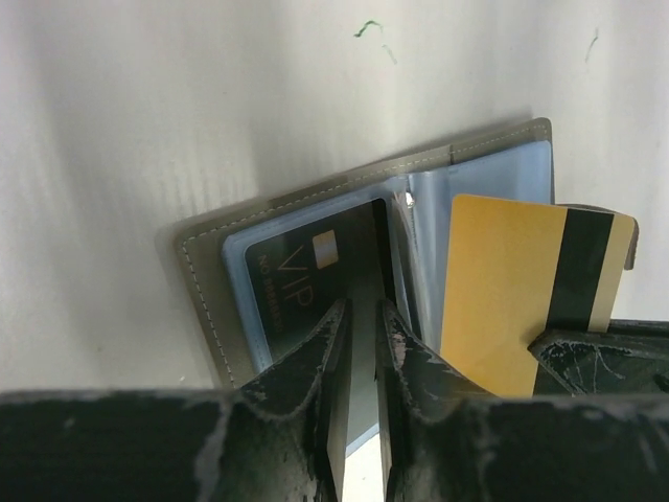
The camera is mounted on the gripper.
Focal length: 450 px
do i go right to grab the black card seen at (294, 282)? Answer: no
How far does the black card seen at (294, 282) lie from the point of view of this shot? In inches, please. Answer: around 5.6 inches
